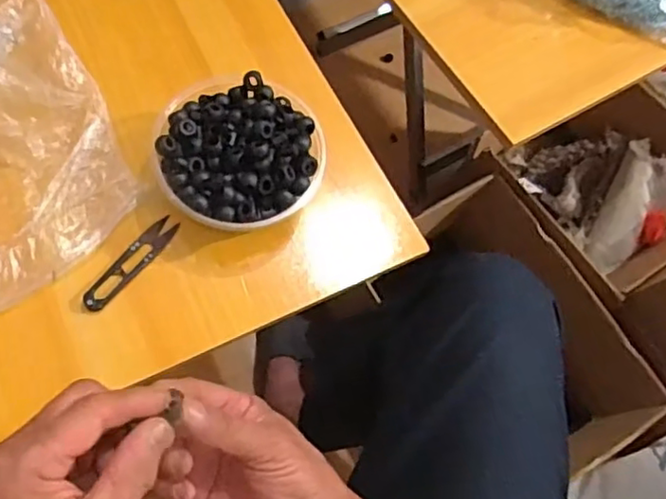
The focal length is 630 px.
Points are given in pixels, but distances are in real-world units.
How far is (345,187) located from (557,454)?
27.2 centimetres

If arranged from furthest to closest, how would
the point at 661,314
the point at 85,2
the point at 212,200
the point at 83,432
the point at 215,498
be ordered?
the point at 661,314
the point at 85,2
the point at 212,200
the point at 215,498
the point at 83,432

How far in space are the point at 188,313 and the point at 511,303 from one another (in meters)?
0.267

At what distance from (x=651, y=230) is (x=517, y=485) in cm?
65.0

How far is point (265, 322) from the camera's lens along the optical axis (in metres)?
0.526

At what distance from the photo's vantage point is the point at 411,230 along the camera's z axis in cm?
57.5

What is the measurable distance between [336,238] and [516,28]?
0.328m

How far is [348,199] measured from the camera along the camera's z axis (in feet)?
1.887

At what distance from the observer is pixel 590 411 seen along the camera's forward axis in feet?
3.069

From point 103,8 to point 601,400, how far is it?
802 millimetres

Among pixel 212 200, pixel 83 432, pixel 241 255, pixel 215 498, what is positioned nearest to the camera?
pixel 83 432

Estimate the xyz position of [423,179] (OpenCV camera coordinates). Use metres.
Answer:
(0.150, -0.124, 1.123)

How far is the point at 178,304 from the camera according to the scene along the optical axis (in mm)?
511

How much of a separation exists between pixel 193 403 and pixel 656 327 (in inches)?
27.54

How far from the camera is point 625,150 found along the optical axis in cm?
102.7

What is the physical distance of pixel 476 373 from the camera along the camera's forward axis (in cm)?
52.8

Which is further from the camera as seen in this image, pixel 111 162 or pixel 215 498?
pixel 111 162

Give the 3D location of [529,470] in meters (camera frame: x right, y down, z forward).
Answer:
(0.144, 0.166, 0.522)

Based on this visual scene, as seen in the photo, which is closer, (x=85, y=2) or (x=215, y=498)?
(x=215, y=498)

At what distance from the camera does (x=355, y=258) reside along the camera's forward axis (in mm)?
556

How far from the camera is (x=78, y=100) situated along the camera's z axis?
53.9cm

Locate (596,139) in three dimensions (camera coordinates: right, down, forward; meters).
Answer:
(0.412, -0.179, 1.070)

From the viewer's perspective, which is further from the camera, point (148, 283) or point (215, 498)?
point (148, 283)
